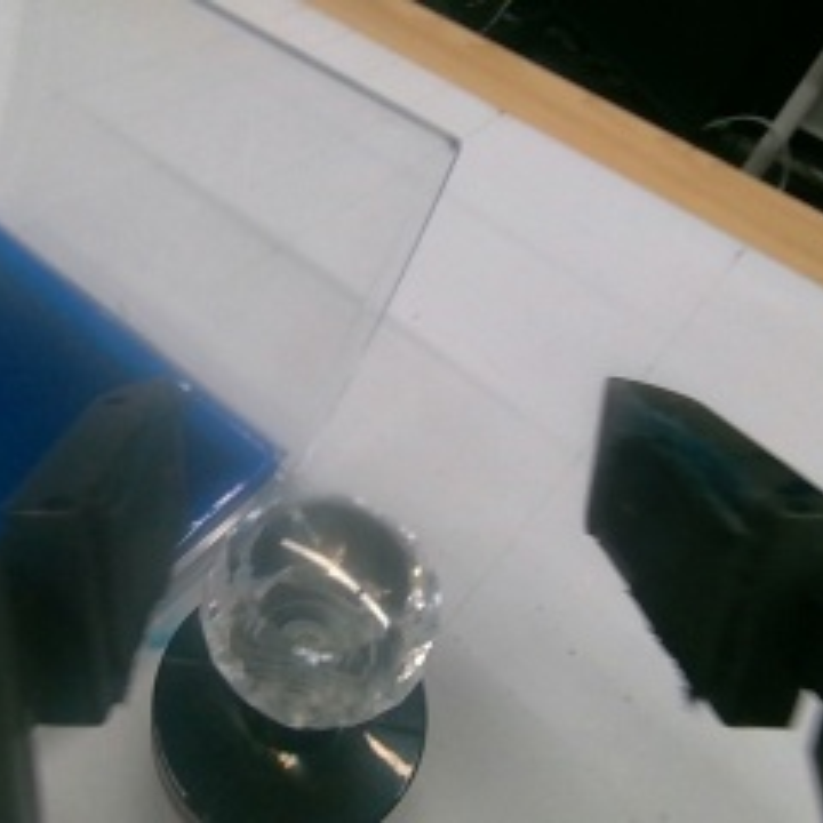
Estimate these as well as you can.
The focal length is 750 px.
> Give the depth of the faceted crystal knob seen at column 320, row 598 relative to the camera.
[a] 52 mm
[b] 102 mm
b
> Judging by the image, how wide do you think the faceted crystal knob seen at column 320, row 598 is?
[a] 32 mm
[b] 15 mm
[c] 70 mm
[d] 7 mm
a
